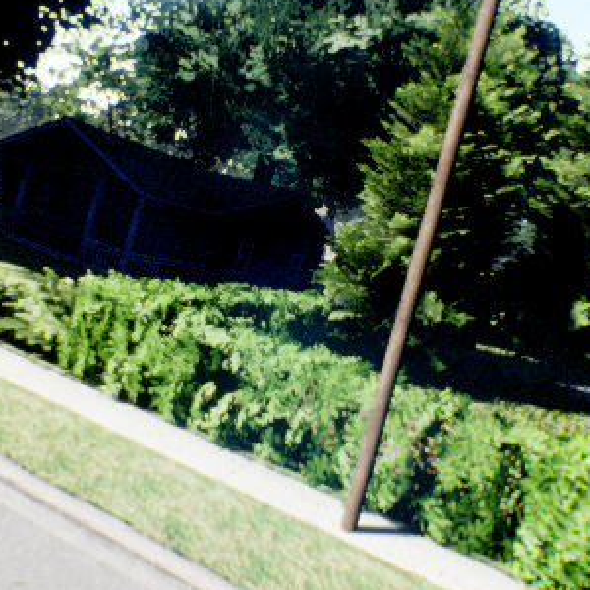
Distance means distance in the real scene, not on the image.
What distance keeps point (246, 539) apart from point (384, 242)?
14354 millimetres

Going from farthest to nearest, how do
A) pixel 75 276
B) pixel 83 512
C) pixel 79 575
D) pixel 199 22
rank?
pixel 199 22
pixel 75 276
pixel 83 512
pixel 79 575

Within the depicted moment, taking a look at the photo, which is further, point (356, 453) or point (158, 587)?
point (356, 453)

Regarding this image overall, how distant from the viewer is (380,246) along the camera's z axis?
19.7 metres

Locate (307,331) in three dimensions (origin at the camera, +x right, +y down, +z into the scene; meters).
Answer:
(0.39, 1.10, 21.45)

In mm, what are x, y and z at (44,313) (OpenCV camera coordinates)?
(-4669, 293, 11605)

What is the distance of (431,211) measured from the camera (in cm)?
779

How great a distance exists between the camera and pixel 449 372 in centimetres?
2533

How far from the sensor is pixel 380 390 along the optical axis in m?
8.01

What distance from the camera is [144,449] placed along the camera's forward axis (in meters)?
8.73

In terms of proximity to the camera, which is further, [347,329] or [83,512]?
[347,329]

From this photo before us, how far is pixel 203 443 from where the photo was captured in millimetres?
9621

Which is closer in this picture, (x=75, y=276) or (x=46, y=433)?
(x=46, y=433)

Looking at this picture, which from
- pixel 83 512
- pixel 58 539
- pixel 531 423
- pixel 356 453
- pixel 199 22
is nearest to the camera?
pixel 58 539

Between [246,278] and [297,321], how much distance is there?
12.7 meters

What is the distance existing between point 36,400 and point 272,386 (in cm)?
346

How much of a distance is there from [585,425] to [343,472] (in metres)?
15.4

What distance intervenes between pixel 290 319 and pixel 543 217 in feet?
85.0

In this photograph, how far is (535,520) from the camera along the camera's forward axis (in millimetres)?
8158

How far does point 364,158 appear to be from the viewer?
38.0 m

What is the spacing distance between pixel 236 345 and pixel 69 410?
8.55ft

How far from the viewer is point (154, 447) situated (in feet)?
29.2

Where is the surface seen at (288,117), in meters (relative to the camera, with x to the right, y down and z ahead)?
(-0.52, -12.29, 41.81)
